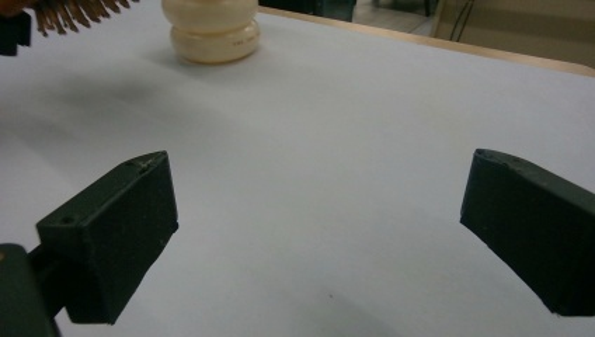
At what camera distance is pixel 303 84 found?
0.298 meters

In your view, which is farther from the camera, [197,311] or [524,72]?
[524,72]

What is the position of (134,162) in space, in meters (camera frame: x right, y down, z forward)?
(-0.044, -0.002, 0.082)

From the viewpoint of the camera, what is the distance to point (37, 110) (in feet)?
0.870

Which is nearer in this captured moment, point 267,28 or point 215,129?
point 215,129

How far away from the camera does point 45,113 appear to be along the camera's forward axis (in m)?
0.261

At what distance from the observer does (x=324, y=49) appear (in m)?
0.371

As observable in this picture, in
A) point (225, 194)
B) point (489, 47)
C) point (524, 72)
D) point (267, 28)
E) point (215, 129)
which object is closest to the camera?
point (225, 194)

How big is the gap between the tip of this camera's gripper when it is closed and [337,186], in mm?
82

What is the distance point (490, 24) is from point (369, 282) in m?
1.481

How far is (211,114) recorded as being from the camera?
0.848 ft

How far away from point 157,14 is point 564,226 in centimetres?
57.0

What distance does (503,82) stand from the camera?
0.988 ft

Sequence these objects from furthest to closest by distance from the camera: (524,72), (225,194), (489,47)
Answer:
(489,47) > (524,72) > (225,194)

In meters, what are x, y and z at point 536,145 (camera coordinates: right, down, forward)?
(0.175, -0.017, 0.222)

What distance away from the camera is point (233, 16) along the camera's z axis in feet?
1.020

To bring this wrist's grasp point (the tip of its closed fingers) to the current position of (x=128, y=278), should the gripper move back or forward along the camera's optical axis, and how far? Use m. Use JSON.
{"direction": "back", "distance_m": 0.042}

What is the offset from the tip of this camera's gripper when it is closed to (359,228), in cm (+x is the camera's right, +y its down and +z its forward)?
(2.6, 2.6, 5.5)

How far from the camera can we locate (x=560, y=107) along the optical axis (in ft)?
0.862

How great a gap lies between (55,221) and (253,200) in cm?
12.8

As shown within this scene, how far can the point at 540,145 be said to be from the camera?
222 millimetres

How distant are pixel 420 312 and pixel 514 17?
4.811 feet

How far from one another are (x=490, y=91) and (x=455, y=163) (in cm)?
12.7

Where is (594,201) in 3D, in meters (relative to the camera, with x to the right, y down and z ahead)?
(0.064, 0.007, 0.065)

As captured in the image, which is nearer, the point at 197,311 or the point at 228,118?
the point at 197,311

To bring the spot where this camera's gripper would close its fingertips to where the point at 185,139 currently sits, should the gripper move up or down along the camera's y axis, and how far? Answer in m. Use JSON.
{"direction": "up", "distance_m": 0.028}

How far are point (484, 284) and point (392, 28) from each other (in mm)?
2973
